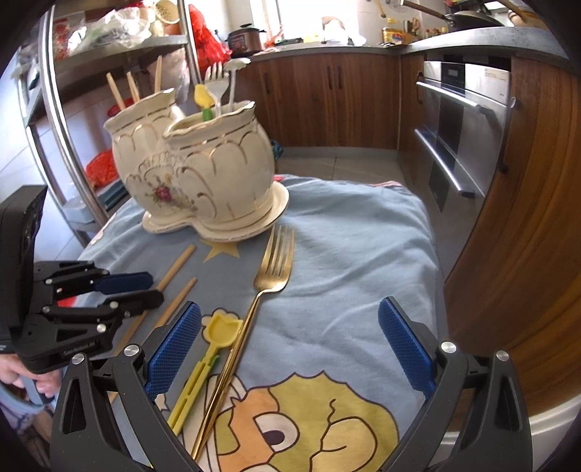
| measured depth of the spot at pixel x=409, y=185 | 41.6 in. |
| measured depth of the spot at pixel x=390, y=131 | 48.0 in. |
| measured depth of the spot at pixel x=274, y=262 | 7.3 in. |
